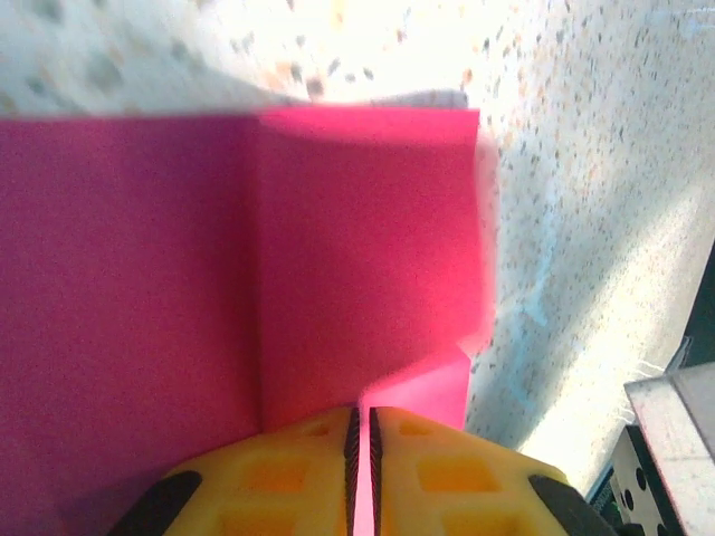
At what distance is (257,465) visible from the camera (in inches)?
2.63

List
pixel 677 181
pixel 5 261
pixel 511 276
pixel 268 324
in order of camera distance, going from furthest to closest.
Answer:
pixel 677 181, pixel 511 276, pixel 268 324, pixel 5 261

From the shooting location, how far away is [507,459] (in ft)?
0.217

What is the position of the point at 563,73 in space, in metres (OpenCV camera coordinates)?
(0.057, -0.054, 0.120)

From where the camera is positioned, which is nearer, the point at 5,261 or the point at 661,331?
the point at 5,261

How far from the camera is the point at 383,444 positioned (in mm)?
71

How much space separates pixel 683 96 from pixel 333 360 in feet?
0.780

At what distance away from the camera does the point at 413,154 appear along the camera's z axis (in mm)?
81

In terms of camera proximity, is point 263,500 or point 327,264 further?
point 327,264

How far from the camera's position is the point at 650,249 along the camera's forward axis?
26.1 centimetres

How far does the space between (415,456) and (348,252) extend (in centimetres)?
3.5

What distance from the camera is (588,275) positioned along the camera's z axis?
7.39 inches

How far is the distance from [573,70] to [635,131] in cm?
7.5

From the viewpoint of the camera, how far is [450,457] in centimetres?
6.8

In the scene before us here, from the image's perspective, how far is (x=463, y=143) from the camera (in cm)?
8.9

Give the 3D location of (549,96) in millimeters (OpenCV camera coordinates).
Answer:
(52, -47, 118)
